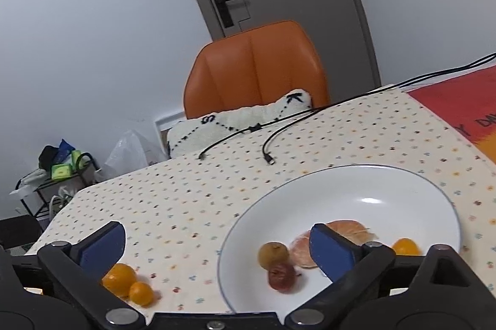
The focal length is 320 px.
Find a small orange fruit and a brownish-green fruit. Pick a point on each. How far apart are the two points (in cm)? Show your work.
Small orange fruit: at (142, 293), depth ≈ 29.0 cm
Brownish-green fruit: at (271, 253), depth ≈ 26.5 cm
Gap across the image ≈ 13.4 cm
Depth gap = 29.0 − 26.5 = 2.5 cm
Distance = √(gap across the image² + depth gap²) = √(13.4² + 2.5²) = 13.6 cm
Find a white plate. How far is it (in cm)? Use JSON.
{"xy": [397, 204], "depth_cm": 26.4}
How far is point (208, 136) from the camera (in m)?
0.94
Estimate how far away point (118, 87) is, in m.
1.83
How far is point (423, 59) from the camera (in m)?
1.11
